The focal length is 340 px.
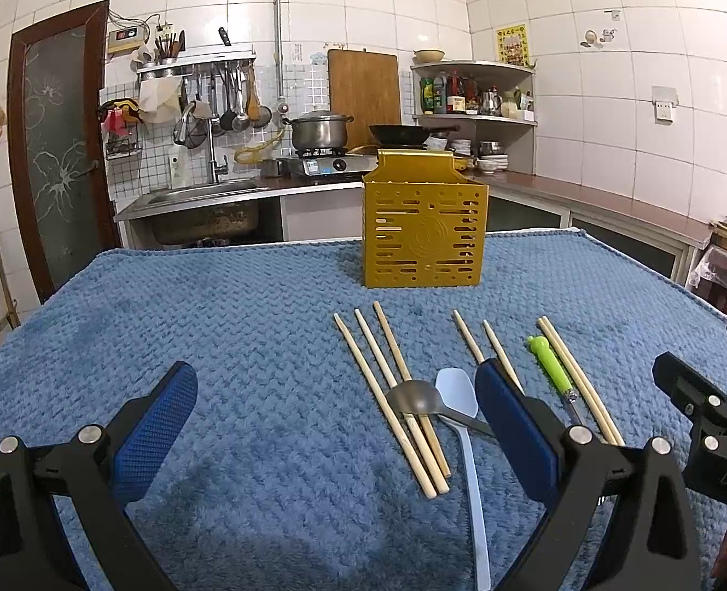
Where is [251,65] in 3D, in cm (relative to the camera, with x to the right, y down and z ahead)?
(-52.6, -111.5, 130.6)

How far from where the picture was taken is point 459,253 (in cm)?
40.3

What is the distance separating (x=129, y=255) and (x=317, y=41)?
1.575 metres

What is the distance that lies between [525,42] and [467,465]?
7.180 feet

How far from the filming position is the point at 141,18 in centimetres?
95.3

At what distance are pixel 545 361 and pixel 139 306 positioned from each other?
45.2 centimetres

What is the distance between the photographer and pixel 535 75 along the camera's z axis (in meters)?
1.461

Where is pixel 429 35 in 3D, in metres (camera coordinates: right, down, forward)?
(0.459, -1.612, 1.641)

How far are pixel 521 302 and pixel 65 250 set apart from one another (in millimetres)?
2008

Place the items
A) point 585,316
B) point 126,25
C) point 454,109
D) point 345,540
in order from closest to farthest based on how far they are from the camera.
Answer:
point 345,540 → point 585,316 → point 126,25 → point 454,109

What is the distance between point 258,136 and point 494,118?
1.250 meters

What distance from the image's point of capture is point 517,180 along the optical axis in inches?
54.71

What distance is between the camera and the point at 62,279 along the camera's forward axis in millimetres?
1327

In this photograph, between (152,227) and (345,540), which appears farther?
(152,227)

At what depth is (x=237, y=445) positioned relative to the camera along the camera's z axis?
0.199 m

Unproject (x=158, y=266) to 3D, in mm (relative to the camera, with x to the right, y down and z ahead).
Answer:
(-331, -43, 476)

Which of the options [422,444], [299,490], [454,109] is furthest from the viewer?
[454,109]

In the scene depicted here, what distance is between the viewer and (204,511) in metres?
0.149

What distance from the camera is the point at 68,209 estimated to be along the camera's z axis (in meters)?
1.209

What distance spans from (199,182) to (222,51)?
689 millimetres

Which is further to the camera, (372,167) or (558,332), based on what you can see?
(372,167)

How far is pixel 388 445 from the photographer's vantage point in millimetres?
207

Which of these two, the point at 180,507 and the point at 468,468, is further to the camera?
the point at 468,468
